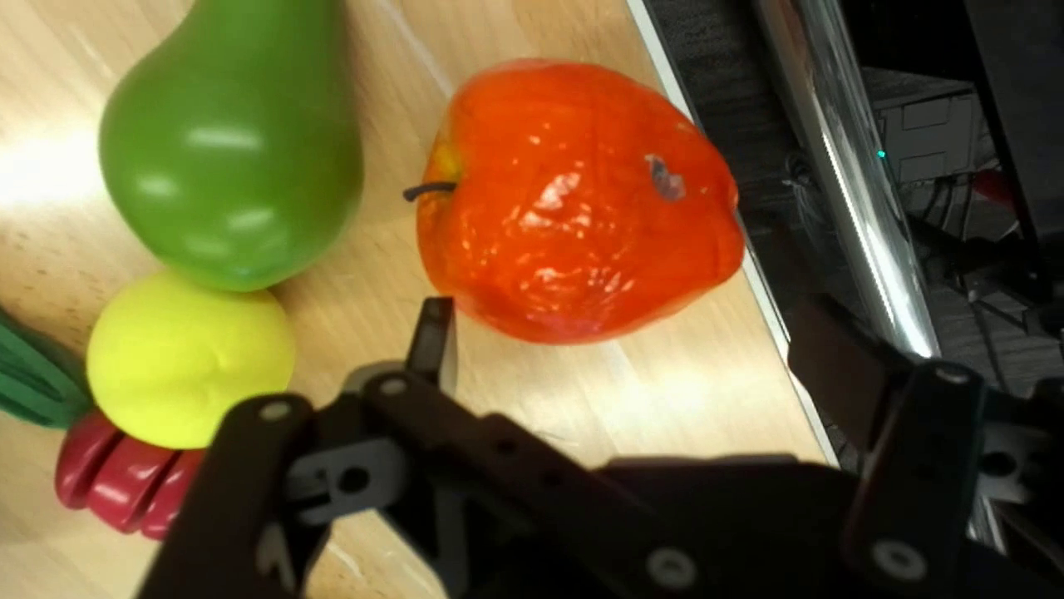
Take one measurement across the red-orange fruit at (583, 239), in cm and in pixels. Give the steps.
Physical span ≈ 7.3 cm
Edge pixels: (535, 59), (610, 338)
Span in the image = √((610 - 535)² + (338 - 59)²) = 289 px
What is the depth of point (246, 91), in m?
0.150
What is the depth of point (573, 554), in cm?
6.9
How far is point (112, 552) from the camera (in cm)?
28.1
